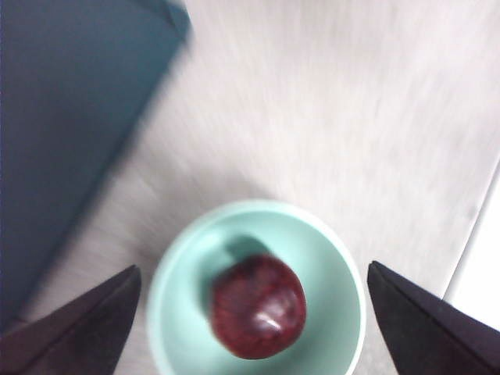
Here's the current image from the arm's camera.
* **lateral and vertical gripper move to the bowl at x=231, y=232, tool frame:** Left by 1.8cm; down by 4.3cm.
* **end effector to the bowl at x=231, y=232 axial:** 11.3cm.
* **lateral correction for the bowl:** Left.
